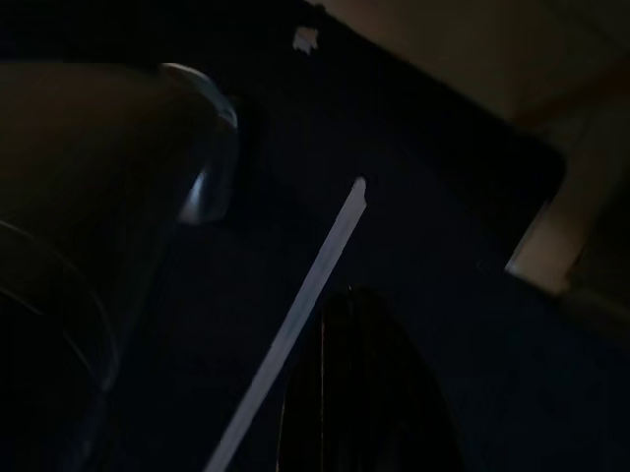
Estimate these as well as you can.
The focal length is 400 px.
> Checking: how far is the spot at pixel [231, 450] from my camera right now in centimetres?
66.0 cm
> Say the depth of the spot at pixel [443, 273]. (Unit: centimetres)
64.0 cm
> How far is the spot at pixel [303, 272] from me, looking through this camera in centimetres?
62.6 cm
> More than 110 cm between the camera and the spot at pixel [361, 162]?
no
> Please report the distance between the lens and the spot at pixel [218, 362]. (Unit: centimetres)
63.0 cm
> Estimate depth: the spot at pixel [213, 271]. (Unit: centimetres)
60.9 cm
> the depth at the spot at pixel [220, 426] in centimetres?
65.2 cm
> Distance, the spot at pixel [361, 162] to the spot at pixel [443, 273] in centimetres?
22.2 cm
